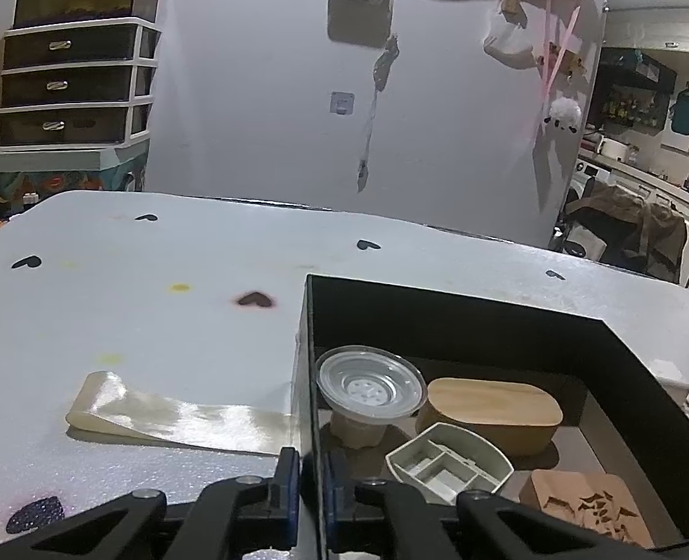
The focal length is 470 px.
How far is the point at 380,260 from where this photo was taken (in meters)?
0.489

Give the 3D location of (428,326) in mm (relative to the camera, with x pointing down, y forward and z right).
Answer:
(26, 266, 48)

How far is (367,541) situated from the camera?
82 mm

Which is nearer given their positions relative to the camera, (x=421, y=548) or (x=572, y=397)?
(x=421, y=548)

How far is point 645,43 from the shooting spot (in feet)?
7.061

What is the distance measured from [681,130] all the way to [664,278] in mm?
1872

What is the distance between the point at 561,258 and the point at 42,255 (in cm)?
66.2

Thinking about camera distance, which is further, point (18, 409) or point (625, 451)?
point (625, 451)

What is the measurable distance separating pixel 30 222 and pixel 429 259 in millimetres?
452

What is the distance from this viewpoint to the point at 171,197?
1.883 feet

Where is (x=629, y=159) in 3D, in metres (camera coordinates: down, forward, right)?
(-0.822, 2.525, 1.792)

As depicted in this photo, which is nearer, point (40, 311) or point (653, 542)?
point (653, 542)

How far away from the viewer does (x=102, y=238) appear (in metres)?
0.426

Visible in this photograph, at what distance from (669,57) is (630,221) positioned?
6.190 feet

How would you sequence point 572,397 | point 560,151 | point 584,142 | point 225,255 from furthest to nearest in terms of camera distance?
1. point 584,142
2. point 560,151
3. point 225,255
4. point 572,397

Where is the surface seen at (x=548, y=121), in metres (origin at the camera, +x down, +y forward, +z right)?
(-0.435, 1.129, 0.543)

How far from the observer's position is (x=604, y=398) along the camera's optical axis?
0.257 meters

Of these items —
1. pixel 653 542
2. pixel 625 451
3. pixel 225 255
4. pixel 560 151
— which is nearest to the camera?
pixel 653 542

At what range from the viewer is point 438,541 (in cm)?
7.0

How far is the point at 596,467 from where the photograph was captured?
0.784ft

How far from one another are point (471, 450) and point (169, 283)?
264 mm

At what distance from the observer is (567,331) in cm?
27.4

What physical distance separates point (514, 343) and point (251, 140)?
3.242 ft
